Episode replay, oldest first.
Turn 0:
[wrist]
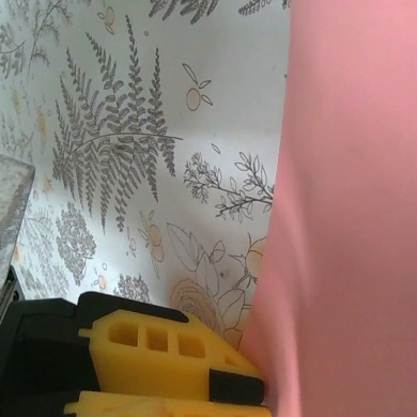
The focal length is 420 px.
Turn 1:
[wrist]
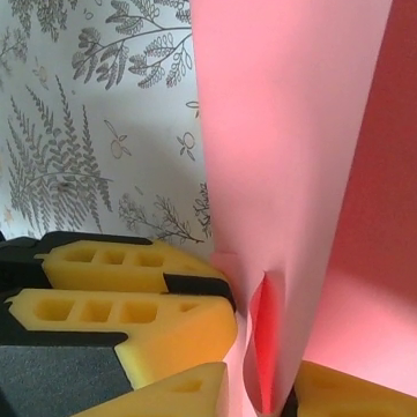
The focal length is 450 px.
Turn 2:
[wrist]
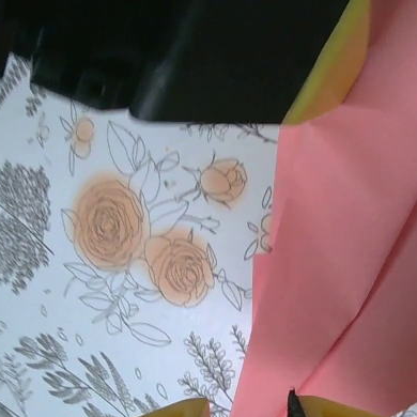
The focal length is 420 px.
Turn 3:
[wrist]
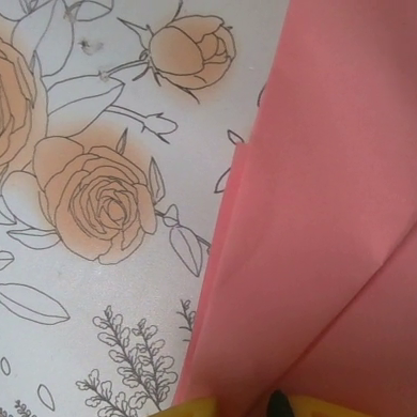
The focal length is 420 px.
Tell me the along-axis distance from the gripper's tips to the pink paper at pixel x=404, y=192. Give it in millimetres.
9 mm
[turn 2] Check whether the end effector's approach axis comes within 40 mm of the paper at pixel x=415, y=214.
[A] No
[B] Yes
[A] No
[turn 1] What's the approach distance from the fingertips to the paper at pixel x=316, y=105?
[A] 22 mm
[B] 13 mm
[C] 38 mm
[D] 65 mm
[C] 38 mm
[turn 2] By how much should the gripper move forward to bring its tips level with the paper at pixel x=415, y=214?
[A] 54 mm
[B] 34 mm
[A] 54 mm
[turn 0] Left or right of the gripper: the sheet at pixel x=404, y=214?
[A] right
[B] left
[A] right
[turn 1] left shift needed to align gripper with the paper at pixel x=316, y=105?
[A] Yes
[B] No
[B] No
